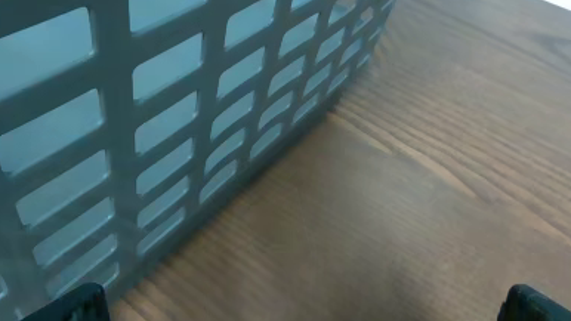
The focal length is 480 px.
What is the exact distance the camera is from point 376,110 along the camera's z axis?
1.167 ft

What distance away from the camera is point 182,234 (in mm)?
246

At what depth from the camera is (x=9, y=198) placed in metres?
0.12

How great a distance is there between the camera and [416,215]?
0.29m

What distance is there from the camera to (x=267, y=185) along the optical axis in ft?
0.97

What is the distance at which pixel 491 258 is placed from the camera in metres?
0.28

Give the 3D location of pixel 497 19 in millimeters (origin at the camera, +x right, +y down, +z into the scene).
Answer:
(218, -144, 478)

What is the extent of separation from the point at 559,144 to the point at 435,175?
11.9 centimetres

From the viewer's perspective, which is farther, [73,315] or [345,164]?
[345,164]

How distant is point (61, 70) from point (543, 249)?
28.6 centimetres

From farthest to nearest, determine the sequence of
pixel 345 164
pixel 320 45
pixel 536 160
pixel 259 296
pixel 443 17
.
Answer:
pixel 443 17 → pixel 536 160 → pixel 345 164 → pixel 259 296 → pixel 320 45

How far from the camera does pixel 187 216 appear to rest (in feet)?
0.72

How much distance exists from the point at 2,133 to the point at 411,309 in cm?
21.2

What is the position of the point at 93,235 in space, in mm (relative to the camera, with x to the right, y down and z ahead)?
(-63, 25, 162)

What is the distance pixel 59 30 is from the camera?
0.34 m

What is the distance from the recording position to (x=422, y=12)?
18.36 inches

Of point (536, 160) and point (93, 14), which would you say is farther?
point (536, 160)

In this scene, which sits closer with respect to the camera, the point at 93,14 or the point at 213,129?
the point at 93,14

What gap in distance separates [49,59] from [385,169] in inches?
9.27

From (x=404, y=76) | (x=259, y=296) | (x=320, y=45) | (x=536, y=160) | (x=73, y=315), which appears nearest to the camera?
(x=73, y=315)

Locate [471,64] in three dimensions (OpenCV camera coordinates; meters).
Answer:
(0.164, -0.085, 0.416)

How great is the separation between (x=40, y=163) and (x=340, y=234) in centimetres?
18.9

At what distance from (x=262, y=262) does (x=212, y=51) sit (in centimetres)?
14.3
